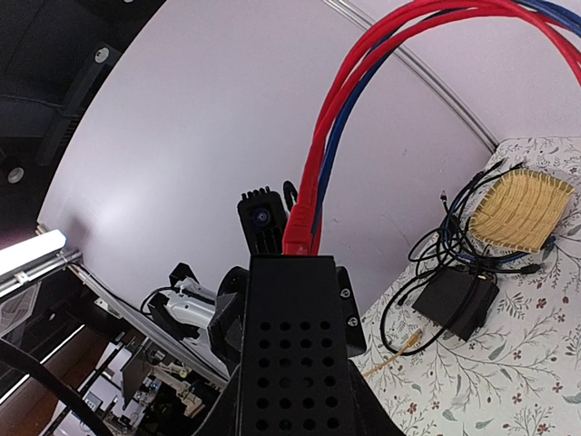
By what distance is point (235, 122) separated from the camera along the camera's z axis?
28.41 inches

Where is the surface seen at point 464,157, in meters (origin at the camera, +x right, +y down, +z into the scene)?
(0.462, -0.158, 0.733)

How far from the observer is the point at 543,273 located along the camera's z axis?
343mm

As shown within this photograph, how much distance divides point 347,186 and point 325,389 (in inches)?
27.94

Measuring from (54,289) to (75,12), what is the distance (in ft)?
11.917

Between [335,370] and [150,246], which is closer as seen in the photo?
[335,370]

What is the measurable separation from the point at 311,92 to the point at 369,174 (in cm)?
24.6

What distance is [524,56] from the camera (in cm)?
37.9

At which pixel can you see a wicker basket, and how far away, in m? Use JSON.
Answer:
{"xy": [522, 213], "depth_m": 0.449}

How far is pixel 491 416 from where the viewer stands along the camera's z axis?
27.2 centimetres

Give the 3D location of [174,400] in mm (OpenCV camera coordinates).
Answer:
(-1509, 2360, 3309)

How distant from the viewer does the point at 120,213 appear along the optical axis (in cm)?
76.2

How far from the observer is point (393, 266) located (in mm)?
787

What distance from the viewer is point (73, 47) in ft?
7.075

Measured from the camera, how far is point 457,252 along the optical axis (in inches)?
21.37

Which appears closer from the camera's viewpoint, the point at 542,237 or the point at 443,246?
the point at 542,237

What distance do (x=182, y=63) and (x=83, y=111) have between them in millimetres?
2596

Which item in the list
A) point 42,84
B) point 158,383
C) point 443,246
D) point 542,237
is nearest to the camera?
point 542,237
